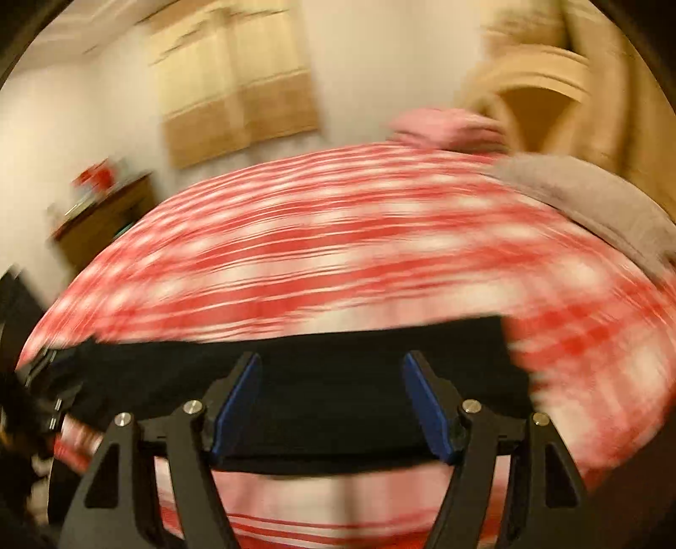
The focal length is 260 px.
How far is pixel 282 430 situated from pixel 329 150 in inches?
55.25

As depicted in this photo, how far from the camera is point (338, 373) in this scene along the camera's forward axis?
214 mm

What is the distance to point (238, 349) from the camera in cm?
26.3

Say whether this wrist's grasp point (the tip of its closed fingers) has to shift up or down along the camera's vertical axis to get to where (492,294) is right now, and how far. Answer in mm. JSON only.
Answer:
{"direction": "up", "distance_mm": 30}

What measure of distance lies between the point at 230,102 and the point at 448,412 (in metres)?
2.556

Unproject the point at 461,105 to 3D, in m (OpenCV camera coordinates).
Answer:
(0.863, -1.203, 1.216)

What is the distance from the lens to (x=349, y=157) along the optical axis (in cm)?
102.4

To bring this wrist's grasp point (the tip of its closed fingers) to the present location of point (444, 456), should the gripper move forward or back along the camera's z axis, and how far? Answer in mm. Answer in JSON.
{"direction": "back", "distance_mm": 74}

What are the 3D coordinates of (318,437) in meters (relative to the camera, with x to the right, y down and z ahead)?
(-0.009, 0.112, 0.172)

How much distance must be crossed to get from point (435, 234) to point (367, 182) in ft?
1.147

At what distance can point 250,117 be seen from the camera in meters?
1.855

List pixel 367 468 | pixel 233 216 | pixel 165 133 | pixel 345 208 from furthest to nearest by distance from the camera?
pixel 165 133
pixel 233 216
pixel 345 208
pixel 367 468

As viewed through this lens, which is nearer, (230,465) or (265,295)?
(230,465)

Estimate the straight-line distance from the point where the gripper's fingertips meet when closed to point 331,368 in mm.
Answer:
97

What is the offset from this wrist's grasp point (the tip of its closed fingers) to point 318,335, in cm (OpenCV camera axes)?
(-1.2, 1.0, 12.5)

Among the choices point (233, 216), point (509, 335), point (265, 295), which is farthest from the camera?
point (233, 216)

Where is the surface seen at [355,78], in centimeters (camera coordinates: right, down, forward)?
(22.5, -182.3, 169.3)

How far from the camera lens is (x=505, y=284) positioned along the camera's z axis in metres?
0.264

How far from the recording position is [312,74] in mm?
1672

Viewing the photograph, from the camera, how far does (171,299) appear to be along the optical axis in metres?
0.399

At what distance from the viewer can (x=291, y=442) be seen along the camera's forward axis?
172 millimetres

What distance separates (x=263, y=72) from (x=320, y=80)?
50.7cm

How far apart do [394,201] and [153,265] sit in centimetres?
59.8

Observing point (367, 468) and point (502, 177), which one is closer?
point (367, 468)

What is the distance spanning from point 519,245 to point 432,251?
0.487ft

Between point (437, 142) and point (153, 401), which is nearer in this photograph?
point (153, 401)

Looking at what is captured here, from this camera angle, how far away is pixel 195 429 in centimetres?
6.4
